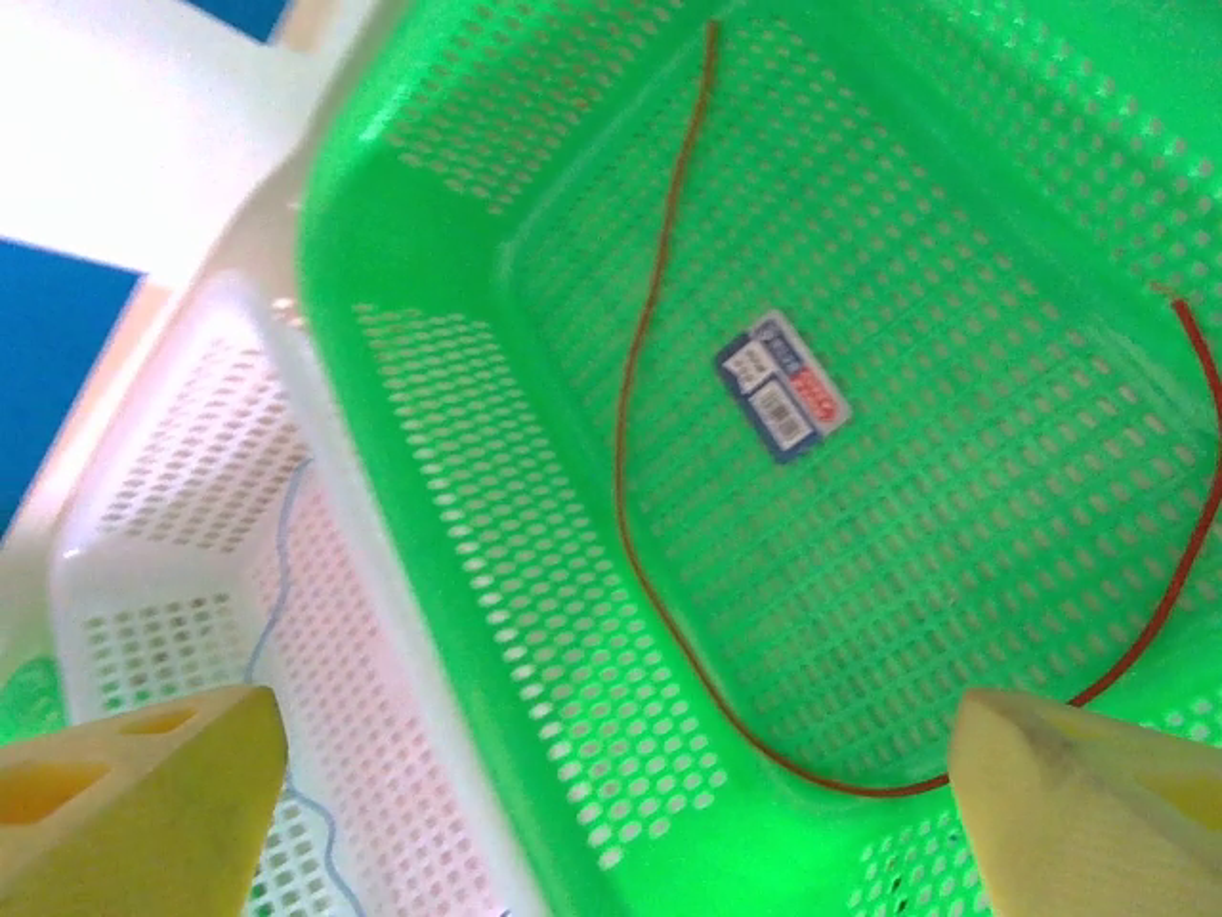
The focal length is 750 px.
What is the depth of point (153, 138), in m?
0.308
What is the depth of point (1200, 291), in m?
0.195
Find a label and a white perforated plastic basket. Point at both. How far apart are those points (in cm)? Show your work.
Label: pixel (770, 371), depth: about 29.4 cm
White perforated plastic basket: pixel (205, 497), depth: about 44.9 cm
Difference across the image: about 31.2 cm
Depth difference = 44.9 - 29.4 = 15.5 cm
Distance = sqrt(difference across the image^2 + depth difference^2) = sqrt(31.2^2 + 15.5^2) = 34.8 cm
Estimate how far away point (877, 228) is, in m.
0.275
